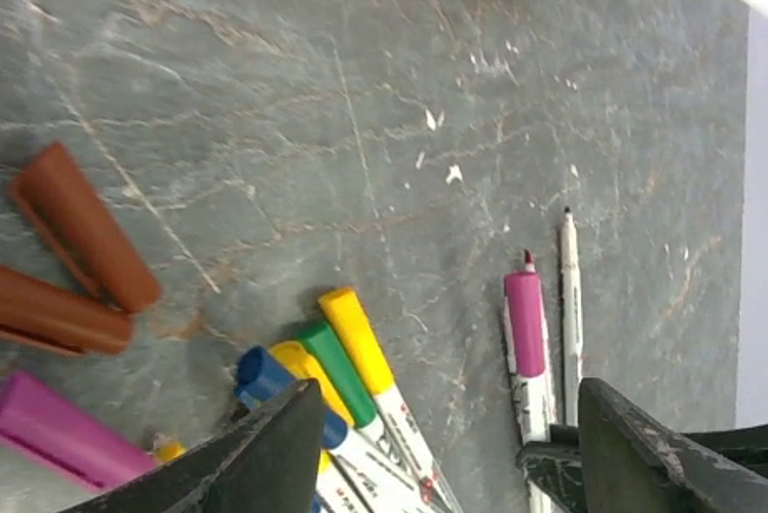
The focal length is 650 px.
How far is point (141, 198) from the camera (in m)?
0.167
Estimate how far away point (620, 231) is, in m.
0.416
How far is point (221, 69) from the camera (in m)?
0.183
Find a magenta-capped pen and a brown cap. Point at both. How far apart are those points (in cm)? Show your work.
Magenta-capped pen: pixel (34, 420), depth: about 13.9 cm
Brown cap: pixel (52, 191), depth: about 14.1 cm
Gap across the image: about 5.0 cm
Depth gap = 14.1 - 13.9 = 0.2 cm
Straight-line distance = sqrt(gap across the image^2 + depth gap^2) = sqrt(5.0^2 + 0.2^2) = 5.0 cm
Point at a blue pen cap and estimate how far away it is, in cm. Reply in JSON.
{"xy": [264, 378], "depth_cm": 17.3}
